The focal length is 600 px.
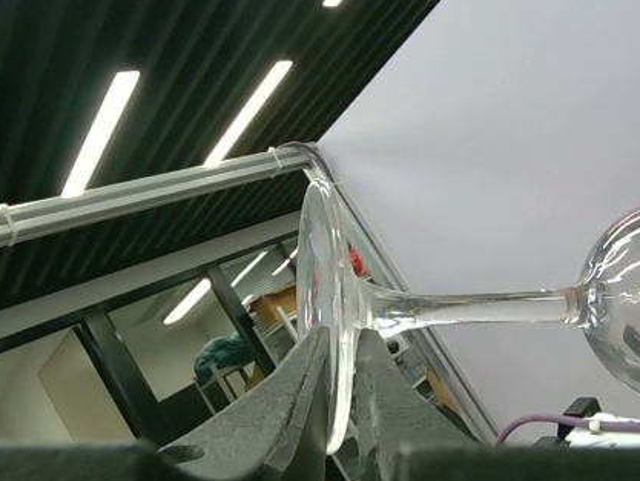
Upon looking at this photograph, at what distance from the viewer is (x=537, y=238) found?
2.608 feet

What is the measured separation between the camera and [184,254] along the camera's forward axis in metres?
4.670

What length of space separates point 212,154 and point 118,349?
166.0 centimetres

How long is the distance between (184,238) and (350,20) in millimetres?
2142

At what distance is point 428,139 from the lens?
0.872m

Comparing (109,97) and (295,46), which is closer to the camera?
(109,97)

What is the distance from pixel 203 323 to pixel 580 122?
4134mm

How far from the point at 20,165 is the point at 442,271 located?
2459 millimetres

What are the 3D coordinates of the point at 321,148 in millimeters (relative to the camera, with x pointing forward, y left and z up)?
(1019, -4, 154)

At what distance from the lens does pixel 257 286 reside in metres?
4.657

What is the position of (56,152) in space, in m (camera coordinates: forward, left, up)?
(2.849, 1.203, 0.398)

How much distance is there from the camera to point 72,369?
14.115 feet

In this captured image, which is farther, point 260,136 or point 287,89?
point 260,136

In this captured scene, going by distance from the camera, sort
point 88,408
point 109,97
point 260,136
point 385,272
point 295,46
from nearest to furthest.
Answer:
point 385,272, point 109,97, point 295,46, point 260,136, point 88,408

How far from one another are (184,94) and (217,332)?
7.008ft

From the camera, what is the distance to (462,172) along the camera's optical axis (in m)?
0.848

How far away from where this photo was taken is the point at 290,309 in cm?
445.1

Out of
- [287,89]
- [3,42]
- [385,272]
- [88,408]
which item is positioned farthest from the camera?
[88,408]

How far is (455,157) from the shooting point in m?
0.849

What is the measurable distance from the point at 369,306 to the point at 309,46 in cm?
320.0

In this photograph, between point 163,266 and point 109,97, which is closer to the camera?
point 109,97

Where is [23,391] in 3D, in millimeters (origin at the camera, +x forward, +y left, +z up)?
(4186, 2014, -1030)

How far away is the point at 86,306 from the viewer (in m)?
4.296
